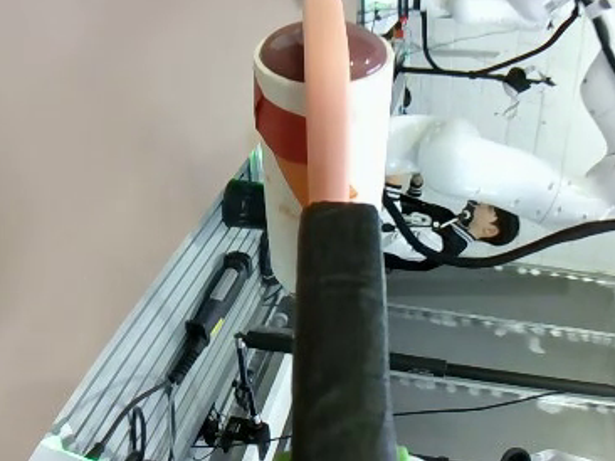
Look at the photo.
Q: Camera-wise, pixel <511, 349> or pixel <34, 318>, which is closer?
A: pixel <34, 318>
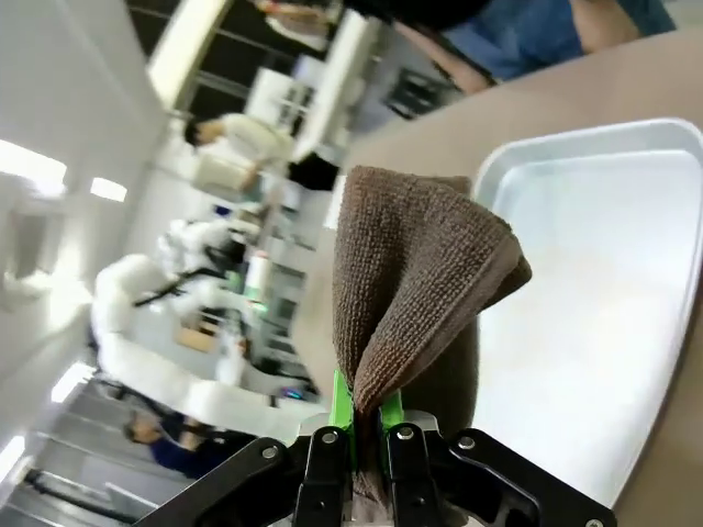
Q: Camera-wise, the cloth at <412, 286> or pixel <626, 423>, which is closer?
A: cloth at <412, 286>
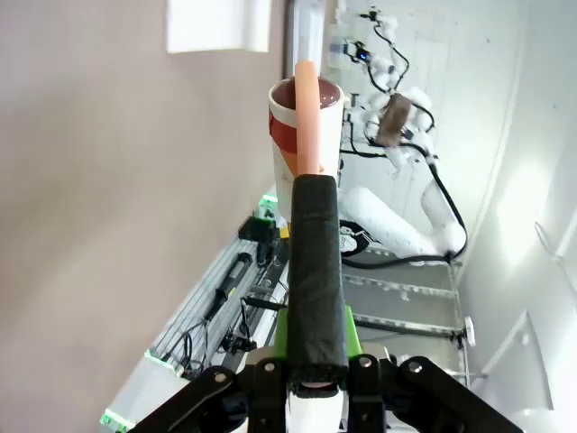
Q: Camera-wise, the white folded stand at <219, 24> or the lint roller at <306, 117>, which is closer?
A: lint roller
